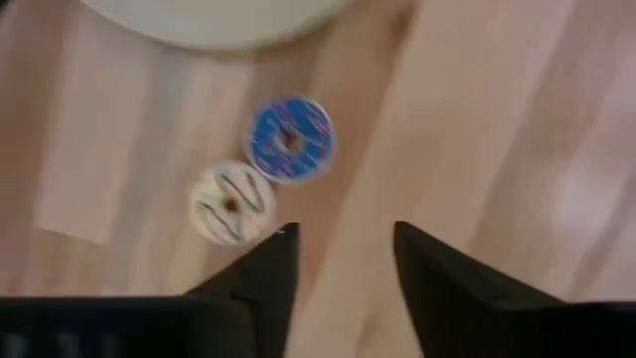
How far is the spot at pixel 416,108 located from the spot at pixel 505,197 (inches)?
Best guess: 3.4 inches.
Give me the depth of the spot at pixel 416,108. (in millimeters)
The camera is 192 millimeters from the spot at pixel 416,108.
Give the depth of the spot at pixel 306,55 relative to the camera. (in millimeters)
Roughly 179 millimeters.
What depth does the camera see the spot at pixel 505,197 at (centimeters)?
I'd say 21.2 centimeters.
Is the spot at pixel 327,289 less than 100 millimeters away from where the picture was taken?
Nope.
